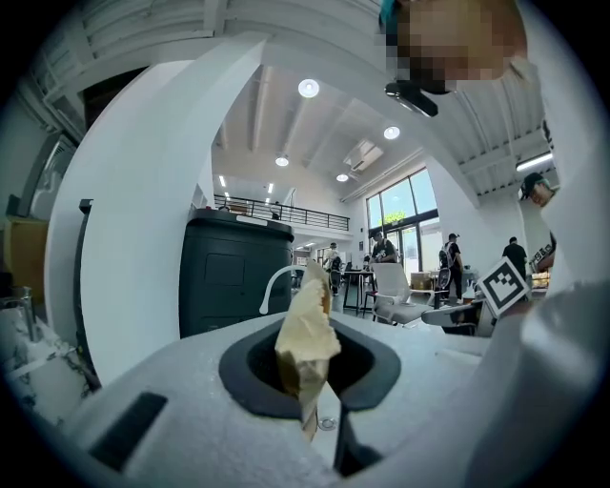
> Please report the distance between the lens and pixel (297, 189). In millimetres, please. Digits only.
6179
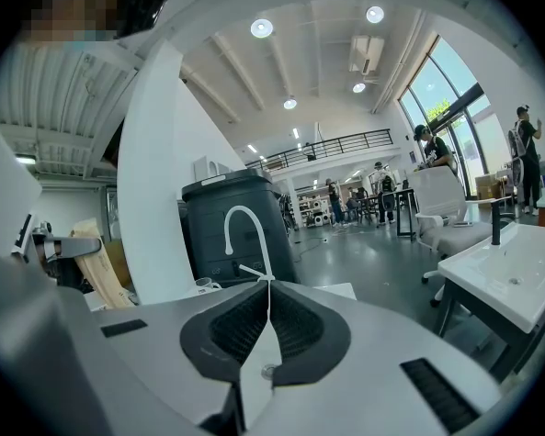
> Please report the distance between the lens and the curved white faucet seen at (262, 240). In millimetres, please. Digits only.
403
